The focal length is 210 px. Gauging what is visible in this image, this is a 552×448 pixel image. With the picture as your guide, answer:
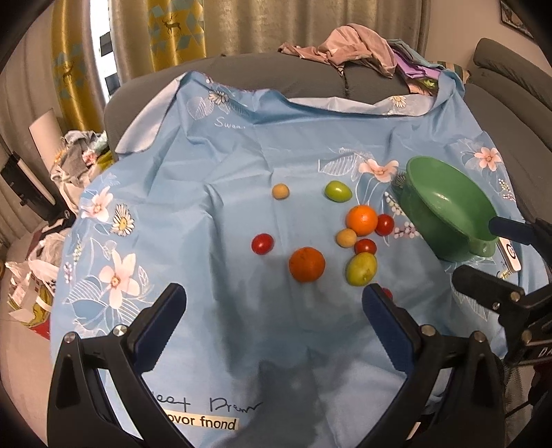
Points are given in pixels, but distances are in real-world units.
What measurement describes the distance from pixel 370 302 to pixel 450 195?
1.291 ft

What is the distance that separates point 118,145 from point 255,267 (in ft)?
1.76

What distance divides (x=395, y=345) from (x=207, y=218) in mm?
254

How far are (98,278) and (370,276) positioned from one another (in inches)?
14.86

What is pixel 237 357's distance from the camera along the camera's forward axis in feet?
0.55

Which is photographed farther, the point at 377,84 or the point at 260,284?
the point at 377,84

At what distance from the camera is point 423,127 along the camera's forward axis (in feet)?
1.74

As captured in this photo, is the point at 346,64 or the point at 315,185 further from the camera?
the point at 346,64

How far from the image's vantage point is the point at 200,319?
209 millimetres

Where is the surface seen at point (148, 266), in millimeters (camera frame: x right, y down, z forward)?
(-176, 57, 248)

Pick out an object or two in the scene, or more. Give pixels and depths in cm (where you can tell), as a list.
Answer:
- darker orange (306, 264): 22.7 cm
- bowl (444, 213)

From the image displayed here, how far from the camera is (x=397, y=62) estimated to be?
47.2 cm

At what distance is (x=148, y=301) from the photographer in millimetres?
219

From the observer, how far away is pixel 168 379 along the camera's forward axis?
158 mm

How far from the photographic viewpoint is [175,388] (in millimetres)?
152

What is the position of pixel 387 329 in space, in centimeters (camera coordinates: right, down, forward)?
(4.9, 4.6, 7.6)

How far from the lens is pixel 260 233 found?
0.29m

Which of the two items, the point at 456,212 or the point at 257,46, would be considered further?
the point at 257,46
